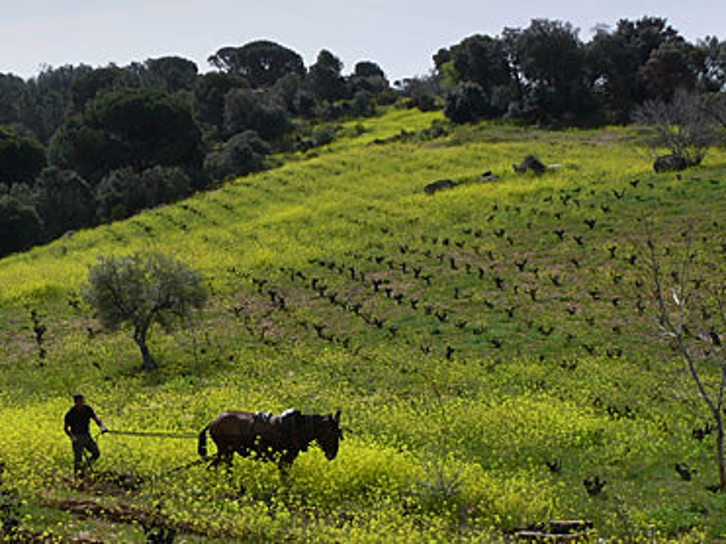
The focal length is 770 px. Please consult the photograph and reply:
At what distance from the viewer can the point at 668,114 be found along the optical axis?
66.4 metres

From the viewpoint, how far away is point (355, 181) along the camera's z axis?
7217 centimetres

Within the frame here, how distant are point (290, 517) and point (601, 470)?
7895 mm

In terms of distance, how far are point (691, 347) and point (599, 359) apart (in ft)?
11.9

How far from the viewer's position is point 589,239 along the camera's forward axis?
44192 mm

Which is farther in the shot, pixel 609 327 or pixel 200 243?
pixel 200 243

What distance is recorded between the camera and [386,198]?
6347 centimetres

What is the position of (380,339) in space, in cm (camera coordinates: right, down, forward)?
(74, 291, 3323)

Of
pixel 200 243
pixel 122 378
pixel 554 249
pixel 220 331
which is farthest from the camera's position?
pixel 200 243

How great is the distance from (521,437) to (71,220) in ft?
220

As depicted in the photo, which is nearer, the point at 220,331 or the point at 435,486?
the point at 435,486

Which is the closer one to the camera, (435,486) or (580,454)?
(435,486)

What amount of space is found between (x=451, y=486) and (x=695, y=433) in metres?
7.87

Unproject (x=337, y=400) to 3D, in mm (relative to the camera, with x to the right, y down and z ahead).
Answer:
(-864, 4283, 25660)

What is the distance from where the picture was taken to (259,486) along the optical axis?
16879 mm

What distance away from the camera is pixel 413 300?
125 feet

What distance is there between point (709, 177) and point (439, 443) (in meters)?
39.9

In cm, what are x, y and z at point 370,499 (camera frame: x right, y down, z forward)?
(16, 491, 1657)

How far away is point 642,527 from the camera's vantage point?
15.2 m

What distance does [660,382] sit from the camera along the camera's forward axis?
2600 cm

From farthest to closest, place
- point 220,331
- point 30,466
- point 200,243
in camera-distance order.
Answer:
point 200,243, point 220,331, point 30,466

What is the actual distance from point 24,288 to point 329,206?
25.2m

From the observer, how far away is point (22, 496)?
1677 centimetres
